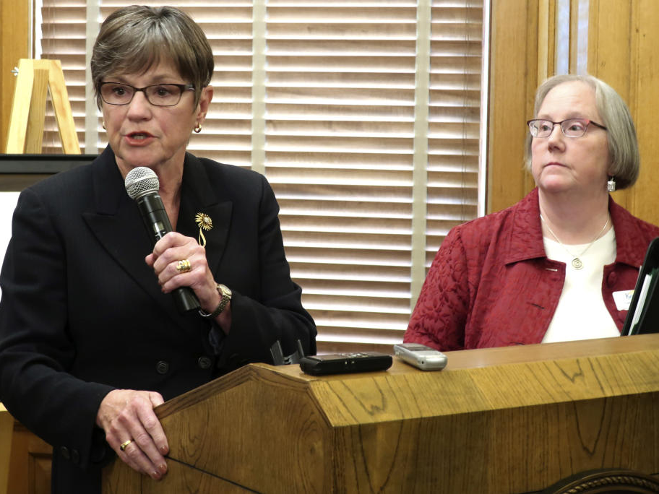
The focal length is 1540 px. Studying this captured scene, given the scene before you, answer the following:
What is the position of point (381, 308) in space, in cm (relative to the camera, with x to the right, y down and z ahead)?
(21, 25, 623)

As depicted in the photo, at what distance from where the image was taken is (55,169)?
472cm

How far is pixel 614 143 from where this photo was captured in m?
4.38

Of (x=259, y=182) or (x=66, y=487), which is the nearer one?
(x=66, y=487)

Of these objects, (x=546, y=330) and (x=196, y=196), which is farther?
(x=546, y=330)

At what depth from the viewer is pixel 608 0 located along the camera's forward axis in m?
5.05

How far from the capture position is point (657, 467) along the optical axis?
5.84 feet

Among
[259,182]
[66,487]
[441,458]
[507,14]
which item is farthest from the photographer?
[507,14]

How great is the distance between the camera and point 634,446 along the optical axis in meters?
1.75

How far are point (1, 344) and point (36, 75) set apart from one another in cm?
259

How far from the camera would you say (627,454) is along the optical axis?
174 cm

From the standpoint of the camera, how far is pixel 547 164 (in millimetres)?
4329

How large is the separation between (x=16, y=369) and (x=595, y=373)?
1.25m

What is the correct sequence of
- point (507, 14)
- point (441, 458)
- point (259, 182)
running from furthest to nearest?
1. point (507, 14)
2. point (259, 182)
3. point (441, 458)

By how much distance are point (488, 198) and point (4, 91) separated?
2001 millimetres

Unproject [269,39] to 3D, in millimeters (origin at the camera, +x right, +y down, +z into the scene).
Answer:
(-247, -849, 6285)

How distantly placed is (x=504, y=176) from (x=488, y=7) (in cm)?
68

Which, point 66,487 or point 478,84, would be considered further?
point 478,84

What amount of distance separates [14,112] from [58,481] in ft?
7.97

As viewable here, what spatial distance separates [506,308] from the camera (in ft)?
13.4

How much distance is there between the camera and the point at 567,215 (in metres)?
4.37

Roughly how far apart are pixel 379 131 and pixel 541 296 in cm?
230

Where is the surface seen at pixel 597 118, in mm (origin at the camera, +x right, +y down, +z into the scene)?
(765, -367, 4399)
